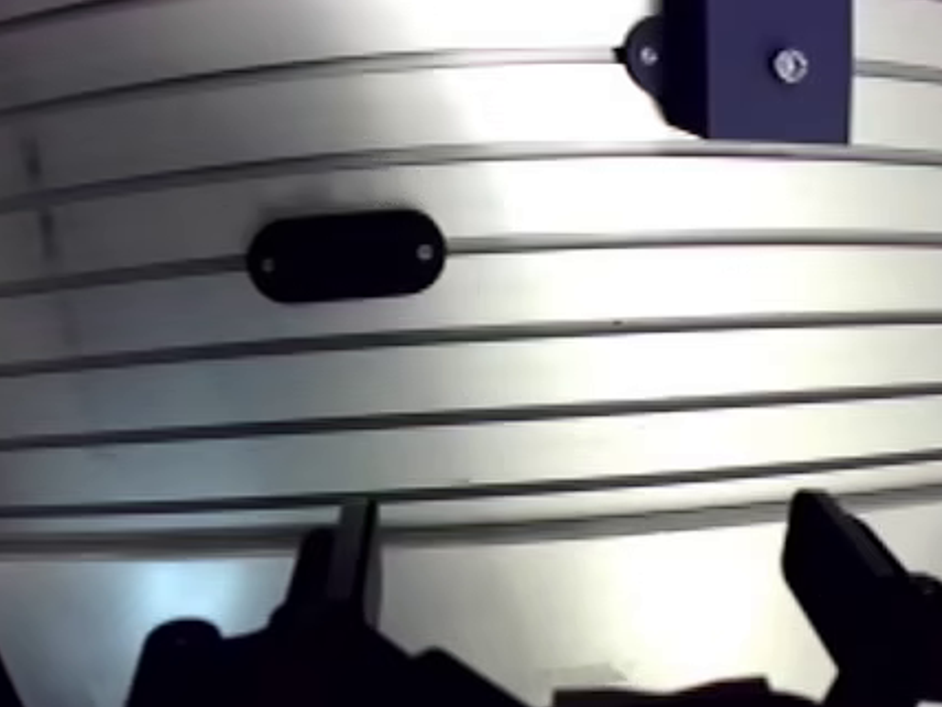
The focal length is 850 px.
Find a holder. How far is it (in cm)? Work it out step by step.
Position in the image: (344, 256)
Endpoints: (245, 265), (444, 247)
Apparent size = √((444 - 245)² + (265 - 247)²) = 200 px
Physical size ≈ 10.5 cm
Distance = focal length · physical size / apparent size = 850 · 10.5 / 200 = 44.6 cm
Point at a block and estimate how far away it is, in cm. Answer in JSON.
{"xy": [758, 64], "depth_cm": 33.4}
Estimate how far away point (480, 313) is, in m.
0.457
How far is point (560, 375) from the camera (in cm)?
47.5
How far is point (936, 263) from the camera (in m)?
0.444
